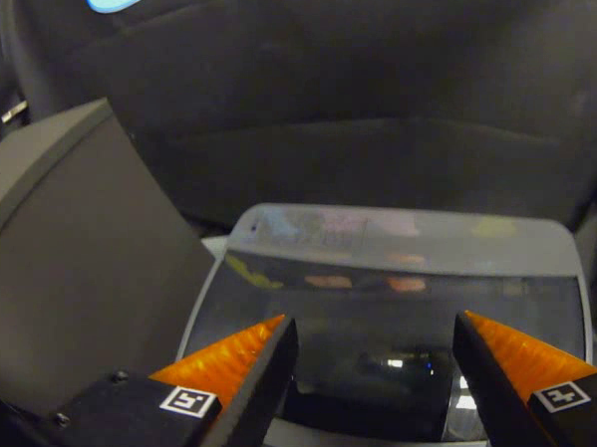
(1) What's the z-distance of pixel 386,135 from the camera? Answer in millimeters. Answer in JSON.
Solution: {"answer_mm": 724}
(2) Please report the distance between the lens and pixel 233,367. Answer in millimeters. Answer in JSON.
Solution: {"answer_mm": 113}
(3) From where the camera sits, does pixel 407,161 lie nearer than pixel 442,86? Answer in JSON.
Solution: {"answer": false}
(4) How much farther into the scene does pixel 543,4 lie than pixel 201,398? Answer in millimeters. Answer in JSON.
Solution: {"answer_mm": 268}
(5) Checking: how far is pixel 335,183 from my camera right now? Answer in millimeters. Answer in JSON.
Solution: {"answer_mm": 890}
